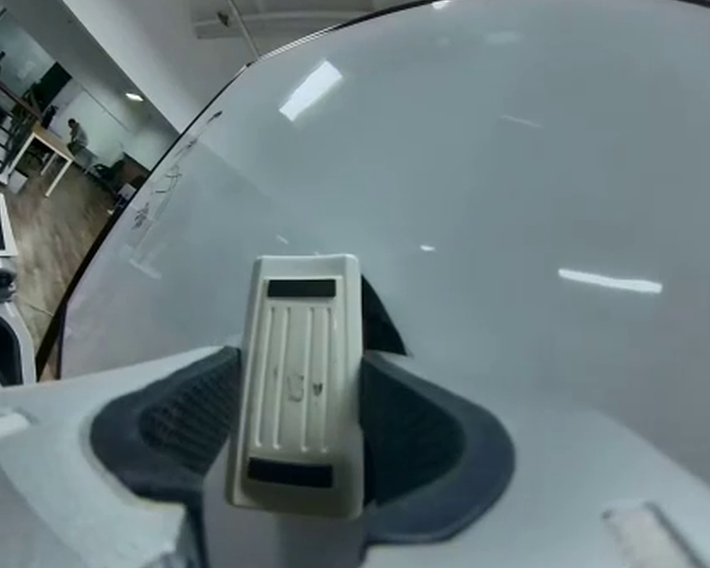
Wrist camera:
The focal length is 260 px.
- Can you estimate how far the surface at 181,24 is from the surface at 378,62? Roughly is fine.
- Best guess: 470 centimetres.
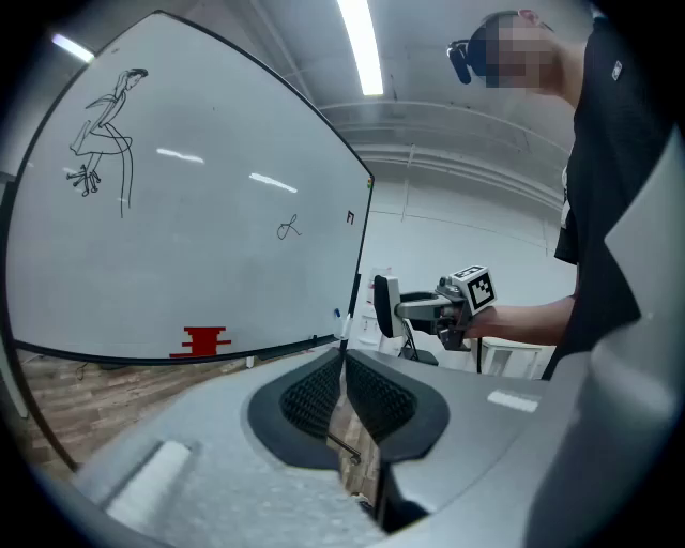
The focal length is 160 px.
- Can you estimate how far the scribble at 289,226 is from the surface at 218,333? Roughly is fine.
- Best guess: 39 centimetres.
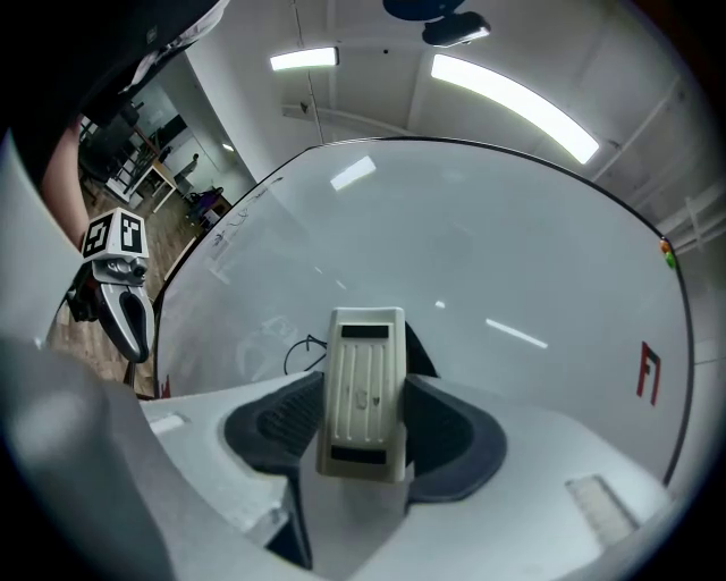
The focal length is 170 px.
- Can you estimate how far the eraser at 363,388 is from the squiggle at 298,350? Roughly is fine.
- Best guess: 10 centimetres.
